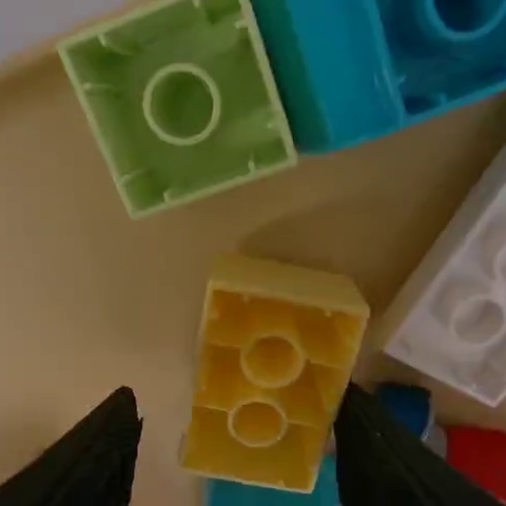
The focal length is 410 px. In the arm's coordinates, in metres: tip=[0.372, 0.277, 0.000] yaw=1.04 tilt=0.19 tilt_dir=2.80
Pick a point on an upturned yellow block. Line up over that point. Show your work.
Upturned yellow block: pixel (273, 361)
Spot straight below the gripper: (236, 406)
Error right in the picture ≈ 0.008 m
Error up in the picture ≈ 0.014 m
Picture right, in the arm's axes = (cos(yaw), sin(yaw)) = (cos(1.04), sin(1.04)) = (0.506, 0.862)
Picture up, in the arm's axes = (-sin(yaw), cos(yaw)) = (-0.862, 0.506)
Move = error right × picture right + error up × picture up = 0.008 × (0.506, 0.862) + 0.014 × (-0.862, 0.506) = (-0.008, 0.014) m
New position = tip + move = (0.372, 0.277) + (-0.008, 0.014) = (0.364, 0.291) m
Length of the move = √((-0.008)² + 0.014²) = 0.016 m
Already lined up (within 0.02 m)? 0.016 < 0.02, so yes
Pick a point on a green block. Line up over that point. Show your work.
Green block: pixel (181, 105)
Spot straight below the gripper: (236, 406)
Error right in the picture ≈ -0.009 m
Error up in the picture ≈ 0.065 m
Picture right, in the arm's axes = (cos(yaw), sin(yaw)) = (cos(1.04), sin(1.04)) = (0.506, 0.862)
Picture up, in the arm's axes = (-sin(yaw), cos(yaw)) = (-0.862, 0.506)
Move = error right × picture right + error up × picture up = -0.009 × (0.506, 0.862) + 0.065 × (-0.862, 0.506) = (-0.061, 0.025) m
New position = tip + move = (0.372, 0.277) + (-0.061, 0.025) = (0.311, 0.302) m
Length of the move = √((-0.061)² + 0.025²) = 0.066 m
Already lined up (within 0.02 m)? 0.066 ≥ 0.02, so no
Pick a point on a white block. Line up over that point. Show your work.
White block: pixel (500, 284)
Spot straight below the gripper: (236, 406)
Error right in the picture ≈ 0.058 m
Error up in the picture ≈ 0.028 m
Picture right, in the arm's axes = (cos(yaw), sin(yaw)) = (cos(1.04), sin(1.04)) = (0.506, 0.862)
Picture up, in the arm's axes = (-sin(yaw), cos(yaw)) = (-0.862, 0.506)
Move = error right × picture right + error up × picture up = 0.058 × (0.506, 0.862) + 0.028 × (-0.862, 0.506) = (0.005, 0.064) m
New position = tip + move = (0.372, 0.277) + (0.005, 0.064) = (0.377, 0.341) m
Length of the move = √(0.005² + 0.064²) = 0.064 m
Already lined up (within 0.02 m)? 0.064 ≥ 0.02, so no
